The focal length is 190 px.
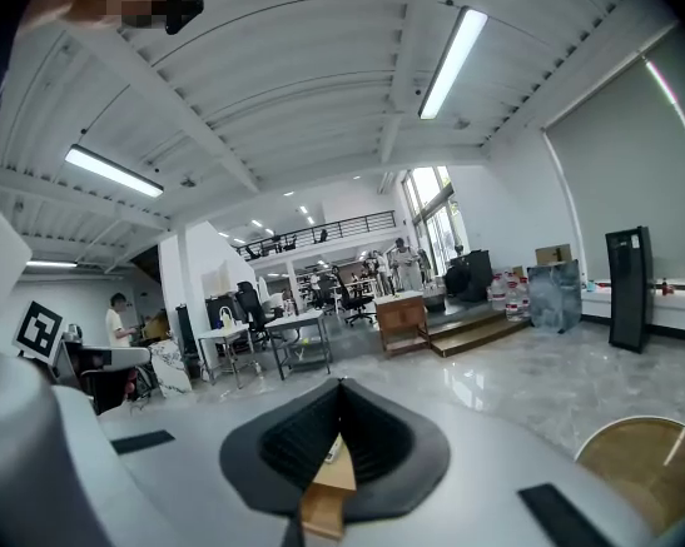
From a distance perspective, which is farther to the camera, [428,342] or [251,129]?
[428,342]

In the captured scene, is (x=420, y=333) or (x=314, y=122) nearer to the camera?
(x=314, y=122)

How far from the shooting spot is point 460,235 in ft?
15.09

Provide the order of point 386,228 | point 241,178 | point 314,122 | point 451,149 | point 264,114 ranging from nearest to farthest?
1. point 264,114
2. point 314,122
3. point 241,178
4. point 451,149
5. point 386,228

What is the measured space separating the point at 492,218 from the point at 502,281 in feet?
4.40

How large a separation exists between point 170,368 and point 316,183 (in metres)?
3.56

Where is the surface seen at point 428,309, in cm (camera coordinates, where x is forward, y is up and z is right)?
(302.0, -60.7, 147.3)

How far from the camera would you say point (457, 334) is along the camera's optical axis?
222.8 cm

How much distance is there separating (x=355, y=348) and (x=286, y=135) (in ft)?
9.74

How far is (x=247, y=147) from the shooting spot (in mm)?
1915

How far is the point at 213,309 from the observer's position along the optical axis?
9.312 ft

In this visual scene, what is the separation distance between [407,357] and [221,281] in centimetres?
429.7

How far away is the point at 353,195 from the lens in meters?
6.18

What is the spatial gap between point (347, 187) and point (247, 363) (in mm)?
5895

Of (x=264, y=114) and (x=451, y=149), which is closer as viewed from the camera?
(x=264, y=114)

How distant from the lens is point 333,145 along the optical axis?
2.32 meters

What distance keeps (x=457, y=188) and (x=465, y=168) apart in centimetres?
54.2

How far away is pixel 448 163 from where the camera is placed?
2.68m

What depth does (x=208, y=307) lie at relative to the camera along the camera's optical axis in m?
2.85

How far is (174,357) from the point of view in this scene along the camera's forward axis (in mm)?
2074

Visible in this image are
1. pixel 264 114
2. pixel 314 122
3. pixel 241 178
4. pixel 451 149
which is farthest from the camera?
pixel 451 149

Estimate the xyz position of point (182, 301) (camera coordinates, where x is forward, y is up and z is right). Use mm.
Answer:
(3122, -522, -3264)

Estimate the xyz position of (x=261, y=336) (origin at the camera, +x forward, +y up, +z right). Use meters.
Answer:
(3.164, -1.133, -1.485)
